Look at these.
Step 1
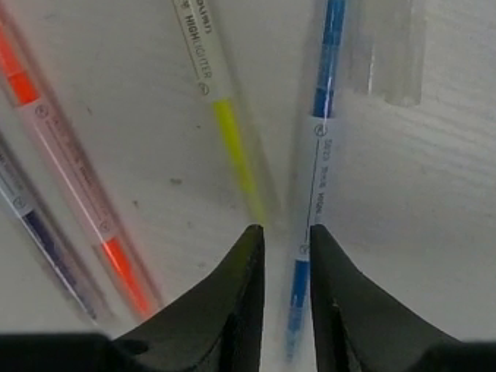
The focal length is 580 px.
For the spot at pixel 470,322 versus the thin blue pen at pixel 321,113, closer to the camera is the thin blue pen at pixel 321,113.
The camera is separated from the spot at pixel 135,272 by 0.195 meters.
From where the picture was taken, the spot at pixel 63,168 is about 0.175 meters away.
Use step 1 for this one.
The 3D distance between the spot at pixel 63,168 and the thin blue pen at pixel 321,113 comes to 0.078 meters.
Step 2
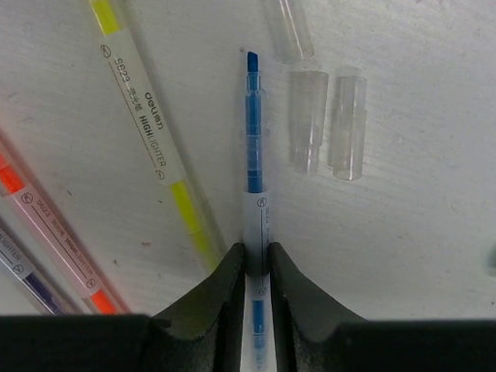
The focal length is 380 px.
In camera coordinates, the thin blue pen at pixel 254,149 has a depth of 0.128 meters.
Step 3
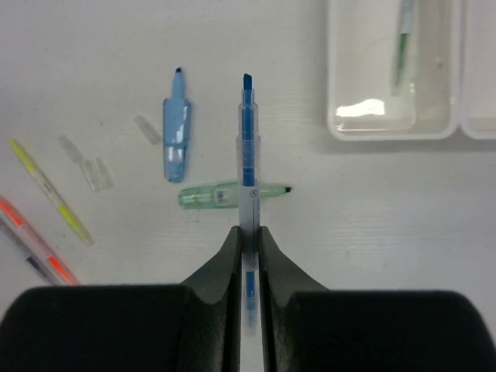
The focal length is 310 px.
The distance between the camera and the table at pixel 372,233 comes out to 0.303 meters.
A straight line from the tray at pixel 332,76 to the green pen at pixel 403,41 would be 0.098 meters long.
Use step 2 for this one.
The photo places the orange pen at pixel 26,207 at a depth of 0.133 meters.
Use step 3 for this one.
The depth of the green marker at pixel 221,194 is 0.303 meters.
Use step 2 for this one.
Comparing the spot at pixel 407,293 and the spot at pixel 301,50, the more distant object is the spot at pixel 407,293.
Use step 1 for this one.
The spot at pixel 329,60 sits 0.155 meters from the camera.
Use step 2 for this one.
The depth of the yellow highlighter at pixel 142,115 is 0.122 meters.
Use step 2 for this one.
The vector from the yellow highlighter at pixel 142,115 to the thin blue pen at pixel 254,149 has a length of 0.037 meters.
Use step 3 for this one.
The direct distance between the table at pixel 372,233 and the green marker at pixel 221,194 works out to 0.156 meters.
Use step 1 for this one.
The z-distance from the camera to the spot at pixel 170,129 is 0.171 meters.
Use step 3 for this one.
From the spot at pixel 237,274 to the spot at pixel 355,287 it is 0.247 meters.
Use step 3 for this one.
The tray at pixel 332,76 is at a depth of 0.236 meters.
